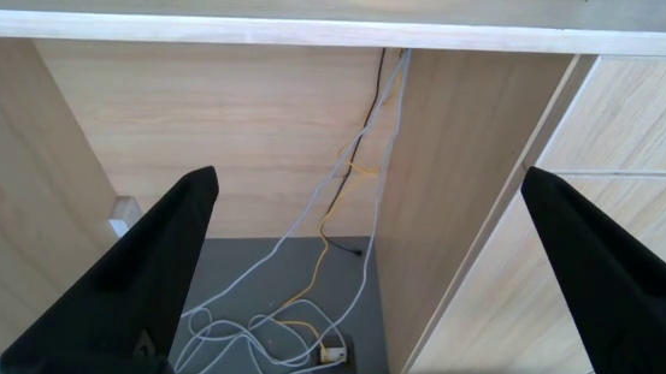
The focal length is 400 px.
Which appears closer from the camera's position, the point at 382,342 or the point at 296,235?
the point at 382,342

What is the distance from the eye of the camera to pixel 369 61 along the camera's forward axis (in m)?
0.815

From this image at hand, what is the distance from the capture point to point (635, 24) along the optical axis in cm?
30.8

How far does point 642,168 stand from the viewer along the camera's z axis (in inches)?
17.43

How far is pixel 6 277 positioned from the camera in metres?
0.725

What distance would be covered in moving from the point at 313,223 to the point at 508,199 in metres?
0.810

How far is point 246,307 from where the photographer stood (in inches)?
43.50

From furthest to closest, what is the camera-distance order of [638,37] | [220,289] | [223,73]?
[220,289]
[223,73]
[638,37]

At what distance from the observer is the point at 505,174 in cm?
43.7

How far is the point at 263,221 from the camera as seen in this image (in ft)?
3.913

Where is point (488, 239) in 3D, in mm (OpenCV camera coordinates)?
(188, 65, 484)

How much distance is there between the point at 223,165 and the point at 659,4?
2.954ft

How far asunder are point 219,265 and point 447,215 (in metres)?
0.780

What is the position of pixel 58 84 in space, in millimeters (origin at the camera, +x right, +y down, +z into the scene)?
(-574, -213, 854)

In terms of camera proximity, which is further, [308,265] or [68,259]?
[308,265]

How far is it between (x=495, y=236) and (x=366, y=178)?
593mm

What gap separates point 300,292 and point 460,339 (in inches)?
21.16

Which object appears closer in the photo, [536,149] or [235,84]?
[536,149]

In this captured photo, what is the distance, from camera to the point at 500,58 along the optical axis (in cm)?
44.3

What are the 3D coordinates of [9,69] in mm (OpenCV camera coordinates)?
(-575, -209, 729)

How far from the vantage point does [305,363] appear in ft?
3.359

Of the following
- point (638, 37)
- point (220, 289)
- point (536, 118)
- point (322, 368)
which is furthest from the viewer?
point (220, 289)

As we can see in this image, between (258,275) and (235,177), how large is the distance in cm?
30.1
